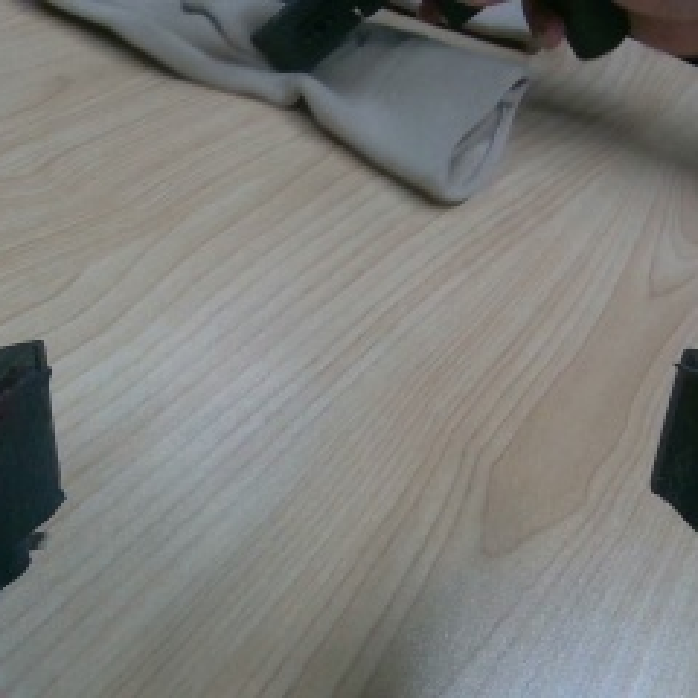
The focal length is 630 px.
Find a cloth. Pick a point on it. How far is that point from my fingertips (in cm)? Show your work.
Where the fingertips would meet: at (350, 391), depth ≈ 11.4 cm
Cloth: at (414, 97), depth ≈ 25.1 cm
Ahead = object depth − fingertip depth = 25.1 − 11.4 = 13.7 cm
Right of the fingertips ≈ 3.7 cm
Down from the fingertips ≈ -10.8 cm
Distance = √(ahead² + right² + down²) = √(13.7² + 3.7² + (-10.8)²) = 17.8 cm
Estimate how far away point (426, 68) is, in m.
0.257
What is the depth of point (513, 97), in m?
0.254
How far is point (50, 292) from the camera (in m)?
0.175
